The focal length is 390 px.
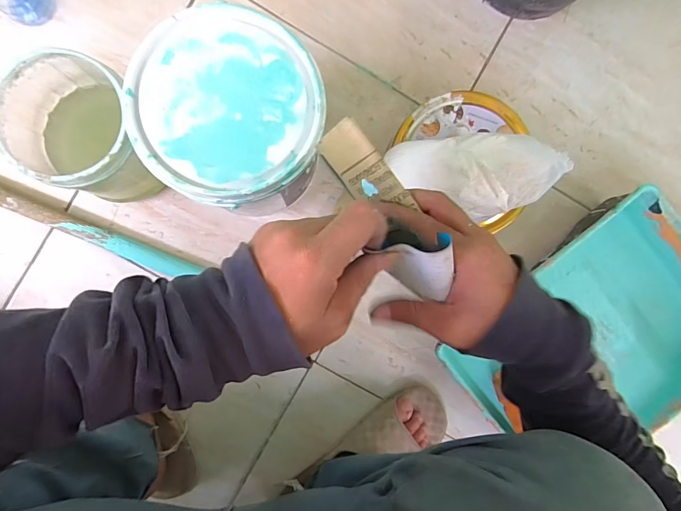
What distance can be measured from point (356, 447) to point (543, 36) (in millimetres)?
649

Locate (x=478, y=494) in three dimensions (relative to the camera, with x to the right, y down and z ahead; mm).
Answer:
(80, 139, 224)

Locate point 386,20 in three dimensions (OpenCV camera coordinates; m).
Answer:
(0.068, -0.345, 0.566)

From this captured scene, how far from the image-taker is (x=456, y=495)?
0.760 ft

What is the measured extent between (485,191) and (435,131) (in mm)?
117

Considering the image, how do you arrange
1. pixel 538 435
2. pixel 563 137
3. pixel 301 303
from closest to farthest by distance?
pixel 301 303 < pixel 538 435 < pixel 563 137

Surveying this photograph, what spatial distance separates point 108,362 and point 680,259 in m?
0.706

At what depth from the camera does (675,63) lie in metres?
0.600

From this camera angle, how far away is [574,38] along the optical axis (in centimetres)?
59.0

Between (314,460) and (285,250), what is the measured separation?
0.455 m

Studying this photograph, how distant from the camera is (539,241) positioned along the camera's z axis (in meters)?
0.598

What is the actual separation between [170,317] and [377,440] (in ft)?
1.316

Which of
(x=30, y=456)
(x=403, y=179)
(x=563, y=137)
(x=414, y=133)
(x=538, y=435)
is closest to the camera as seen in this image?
(x=538, y=435)

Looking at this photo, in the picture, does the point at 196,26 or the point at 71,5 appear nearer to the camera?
the point at 196,26

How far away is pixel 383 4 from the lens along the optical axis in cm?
56.7

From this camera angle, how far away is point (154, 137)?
34.8cm

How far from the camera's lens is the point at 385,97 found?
56.0 centimetres

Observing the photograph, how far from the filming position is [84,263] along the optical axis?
1.718 ft

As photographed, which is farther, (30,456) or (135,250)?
(135,250)

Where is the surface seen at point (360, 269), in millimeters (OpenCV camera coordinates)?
(12, 9, 234)

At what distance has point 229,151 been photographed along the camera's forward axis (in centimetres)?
35.3

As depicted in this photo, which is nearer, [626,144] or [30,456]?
[30,456]

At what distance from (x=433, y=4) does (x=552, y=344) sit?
1.755 feet
